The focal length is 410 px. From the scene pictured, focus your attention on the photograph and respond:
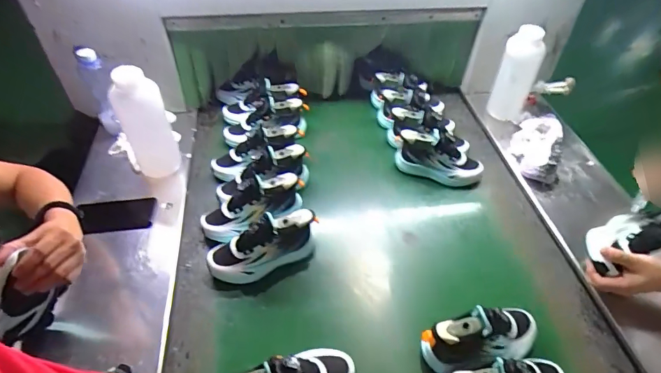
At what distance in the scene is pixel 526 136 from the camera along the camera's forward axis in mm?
1032

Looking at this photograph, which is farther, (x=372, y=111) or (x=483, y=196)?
(x=372, y=111)

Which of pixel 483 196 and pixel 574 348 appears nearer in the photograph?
pixel 574 348

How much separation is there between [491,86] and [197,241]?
0.88 metres

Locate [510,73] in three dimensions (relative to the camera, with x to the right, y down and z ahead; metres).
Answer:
(0.468, -0.294, 1.045)

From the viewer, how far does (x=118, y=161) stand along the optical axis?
1057mm

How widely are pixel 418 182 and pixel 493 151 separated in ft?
0.81

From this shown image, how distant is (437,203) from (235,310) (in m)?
0.53

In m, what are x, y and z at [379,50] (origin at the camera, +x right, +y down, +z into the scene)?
(0.146, -0.402, 1.206)

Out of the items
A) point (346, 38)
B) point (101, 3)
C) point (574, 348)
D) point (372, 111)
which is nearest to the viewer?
point (574, 348)

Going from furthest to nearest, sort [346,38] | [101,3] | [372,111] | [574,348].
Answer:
[372,111], [346,38], [101,3], [574,348]

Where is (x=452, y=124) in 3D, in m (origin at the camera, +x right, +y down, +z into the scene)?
(0.334, -0.170, 1.112)

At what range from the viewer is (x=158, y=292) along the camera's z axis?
0.80m

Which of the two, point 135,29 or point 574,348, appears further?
point 135,29

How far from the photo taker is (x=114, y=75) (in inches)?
32.75

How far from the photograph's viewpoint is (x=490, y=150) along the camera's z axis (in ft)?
3.62

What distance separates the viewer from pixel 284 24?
40.99 inches

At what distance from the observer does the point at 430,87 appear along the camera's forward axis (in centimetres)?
125.8

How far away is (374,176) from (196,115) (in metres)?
0.52

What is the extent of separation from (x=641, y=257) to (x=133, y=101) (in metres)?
1.02

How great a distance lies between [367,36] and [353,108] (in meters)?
0.22

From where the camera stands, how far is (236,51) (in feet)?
3.58

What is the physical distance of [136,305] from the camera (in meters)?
0.78
